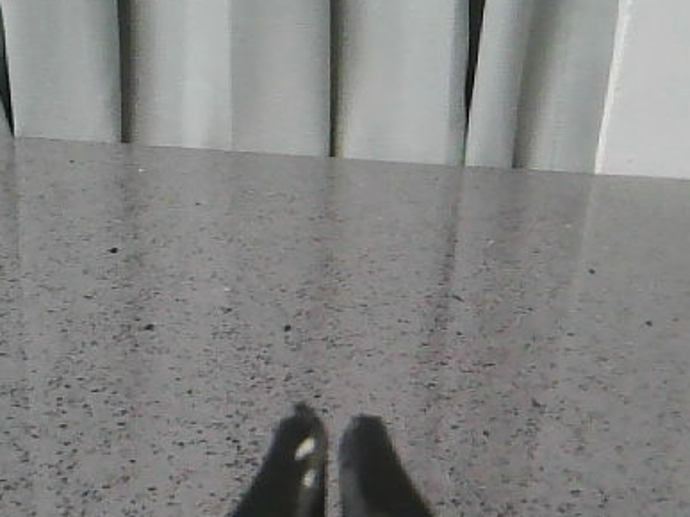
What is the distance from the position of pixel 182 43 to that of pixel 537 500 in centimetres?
45.4

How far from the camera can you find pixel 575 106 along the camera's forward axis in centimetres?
63.9

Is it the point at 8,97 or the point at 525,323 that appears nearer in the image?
the point at 525,323

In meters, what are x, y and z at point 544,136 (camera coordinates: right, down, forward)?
(0.148, -0.091, 0.649)

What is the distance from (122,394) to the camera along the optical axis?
32.5 cm

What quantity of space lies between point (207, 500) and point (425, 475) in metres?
0.072

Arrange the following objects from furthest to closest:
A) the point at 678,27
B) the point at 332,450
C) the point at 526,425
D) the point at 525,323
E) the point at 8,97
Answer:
the point at 8,97
the point at 678,27
the point at 525,323
the point at 526,425
the point at 332,450

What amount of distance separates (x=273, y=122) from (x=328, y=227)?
0.161m

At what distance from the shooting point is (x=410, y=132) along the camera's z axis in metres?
0.644

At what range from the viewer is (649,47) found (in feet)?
2.011

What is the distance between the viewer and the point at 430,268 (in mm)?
458

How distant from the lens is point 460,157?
2.134 feet

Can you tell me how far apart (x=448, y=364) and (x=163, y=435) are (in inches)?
4.83

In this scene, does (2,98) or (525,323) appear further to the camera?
(2,98)

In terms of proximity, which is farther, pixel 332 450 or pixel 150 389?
pixel 150 389

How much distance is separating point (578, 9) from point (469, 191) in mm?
152

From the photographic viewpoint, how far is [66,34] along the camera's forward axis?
24.58 inches

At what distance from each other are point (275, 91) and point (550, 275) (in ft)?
0.876

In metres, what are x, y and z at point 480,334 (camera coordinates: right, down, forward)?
(0.060, 0.034, 0.391)

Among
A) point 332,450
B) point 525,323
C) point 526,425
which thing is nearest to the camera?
point 332,450

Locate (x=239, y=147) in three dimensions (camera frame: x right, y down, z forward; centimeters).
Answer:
(-7.9, -8.4, 65.1)

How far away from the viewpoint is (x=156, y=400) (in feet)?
1.059

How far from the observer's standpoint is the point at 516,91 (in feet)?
2.073
